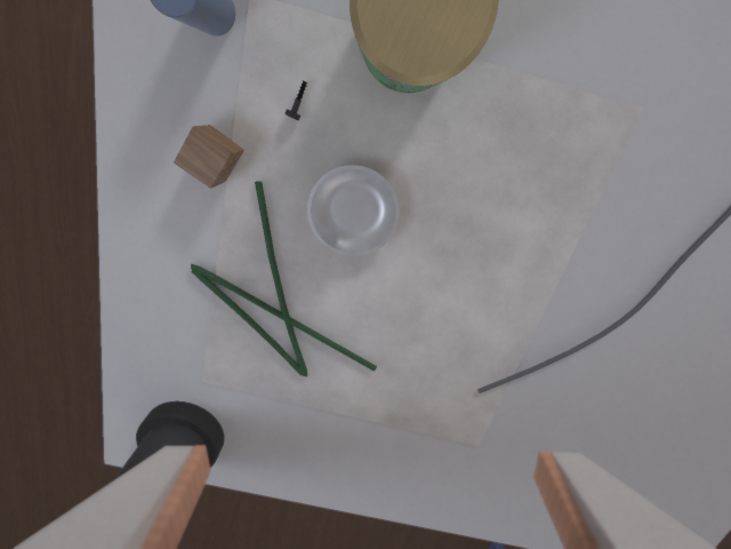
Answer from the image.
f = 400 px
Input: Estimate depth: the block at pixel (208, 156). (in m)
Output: Around 0.304 m
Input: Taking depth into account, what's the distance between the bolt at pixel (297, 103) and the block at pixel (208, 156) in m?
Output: Around 0.079 m
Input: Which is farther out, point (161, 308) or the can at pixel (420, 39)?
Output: Point (161, 308)
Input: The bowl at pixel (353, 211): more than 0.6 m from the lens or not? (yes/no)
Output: No
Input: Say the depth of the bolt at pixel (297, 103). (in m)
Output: Around 0.310 m
